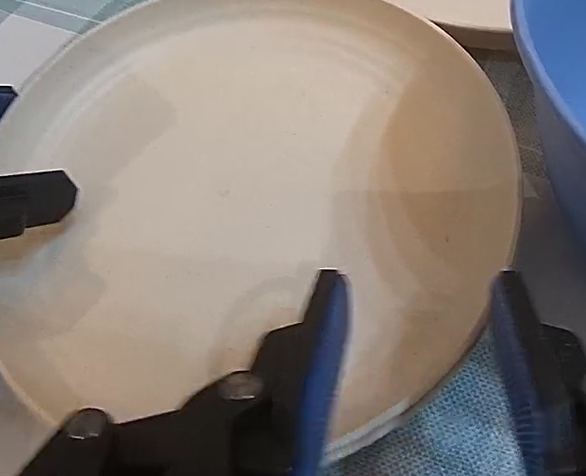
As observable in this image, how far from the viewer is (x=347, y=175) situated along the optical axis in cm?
19.9

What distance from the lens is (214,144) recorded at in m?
0.217

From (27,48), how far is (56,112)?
12.2cm

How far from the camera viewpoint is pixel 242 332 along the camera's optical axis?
17.1 cm

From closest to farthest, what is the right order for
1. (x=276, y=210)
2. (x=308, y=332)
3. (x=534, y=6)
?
(x=308, y=332) → (x=534, y=6) → (x=276, y=210)

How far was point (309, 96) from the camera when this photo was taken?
0.220 m

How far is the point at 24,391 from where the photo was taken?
0.149 meters

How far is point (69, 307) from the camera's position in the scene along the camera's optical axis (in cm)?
18.1

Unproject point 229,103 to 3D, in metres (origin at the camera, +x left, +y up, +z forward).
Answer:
(0.029, 0.058, 0.226)

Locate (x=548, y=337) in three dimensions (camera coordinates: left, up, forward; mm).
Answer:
(-45, -19, 87)

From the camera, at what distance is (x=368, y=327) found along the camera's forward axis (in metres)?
0.163

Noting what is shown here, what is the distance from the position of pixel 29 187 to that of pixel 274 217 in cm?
9.2

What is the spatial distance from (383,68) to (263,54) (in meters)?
0.058

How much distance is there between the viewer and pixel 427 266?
0.554 ft

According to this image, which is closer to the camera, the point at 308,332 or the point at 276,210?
the point at 308,332

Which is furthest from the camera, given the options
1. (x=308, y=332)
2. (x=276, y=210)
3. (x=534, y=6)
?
(x=276, y=210)

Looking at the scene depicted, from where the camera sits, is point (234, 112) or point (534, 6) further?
point (234, 112)

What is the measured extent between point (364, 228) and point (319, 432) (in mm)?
113

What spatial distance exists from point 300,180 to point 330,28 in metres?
0.078

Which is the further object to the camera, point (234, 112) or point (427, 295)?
point (234, 112)

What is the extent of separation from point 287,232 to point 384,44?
94mm

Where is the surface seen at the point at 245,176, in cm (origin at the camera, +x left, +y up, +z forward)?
(1.9, 2.4, 20.7)

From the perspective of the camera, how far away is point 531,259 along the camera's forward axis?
0.182 meters
